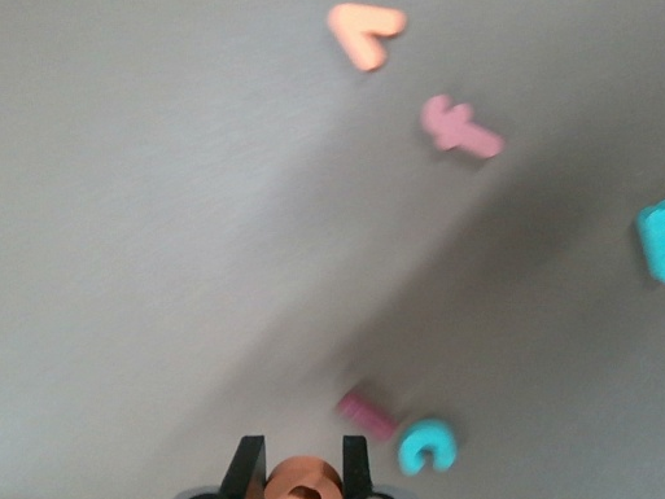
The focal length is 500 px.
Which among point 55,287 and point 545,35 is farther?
point 55,287

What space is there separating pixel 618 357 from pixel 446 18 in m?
0.160

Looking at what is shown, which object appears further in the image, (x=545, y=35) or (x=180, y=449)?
(x=180, y=449)

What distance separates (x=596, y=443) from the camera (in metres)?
0.225

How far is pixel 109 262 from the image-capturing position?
221 millimetres

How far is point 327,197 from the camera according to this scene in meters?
0.211

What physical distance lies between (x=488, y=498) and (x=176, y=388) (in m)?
0.157

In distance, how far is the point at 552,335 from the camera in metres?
0.217

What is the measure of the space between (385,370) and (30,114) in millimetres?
186

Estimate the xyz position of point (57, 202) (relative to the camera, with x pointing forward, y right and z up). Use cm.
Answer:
(21.7, -11.8, 2.0)

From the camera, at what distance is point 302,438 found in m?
0.232

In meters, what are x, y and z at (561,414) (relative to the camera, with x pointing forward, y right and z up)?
(0.223, 0.104, -0.075)

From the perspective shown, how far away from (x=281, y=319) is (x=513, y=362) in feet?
0.343

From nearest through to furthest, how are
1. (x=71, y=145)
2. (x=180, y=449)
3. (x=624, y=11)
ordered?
(x=624, y=11) < (x=71, y=145) < (x=180, y=449)

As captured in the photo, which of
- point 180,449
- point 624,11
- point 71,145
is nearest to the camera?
point 624,11

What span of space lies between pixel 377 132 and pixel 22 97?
0.147 meters

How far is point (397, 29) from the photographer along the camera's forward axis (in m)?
0.191

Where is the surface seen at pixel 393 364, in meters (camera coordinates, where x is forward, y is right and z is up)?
(0.223, 0.027, -0.052)

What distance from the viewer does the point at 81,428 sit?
237mm

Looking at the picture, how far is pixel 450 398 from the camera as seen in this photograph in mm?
225

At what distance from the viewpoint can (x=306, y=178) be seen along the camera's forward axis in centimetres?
21.0

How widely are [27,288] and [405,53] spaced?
19.2cm

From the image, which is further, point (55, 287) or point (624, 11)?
point (55, 287)
